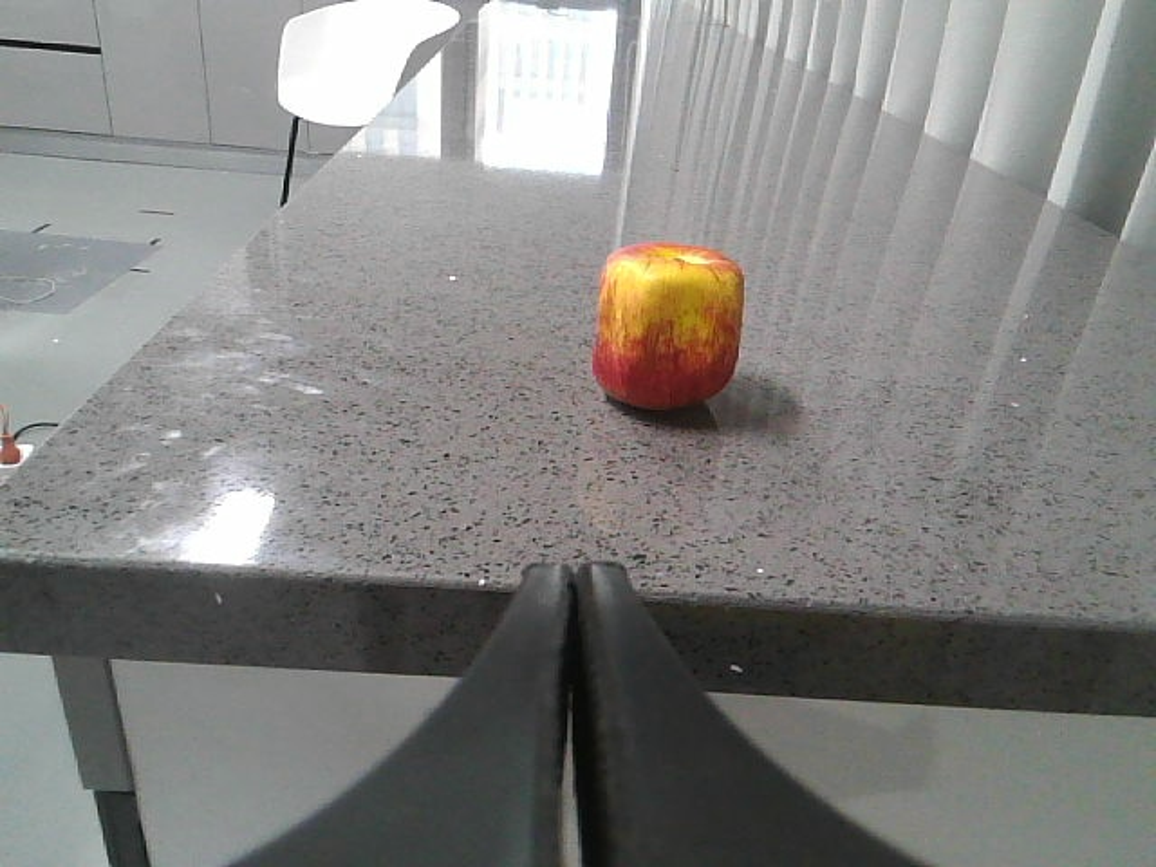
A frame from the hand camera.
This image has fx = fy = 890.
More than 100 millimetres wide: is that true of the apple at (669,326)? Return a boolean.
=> False
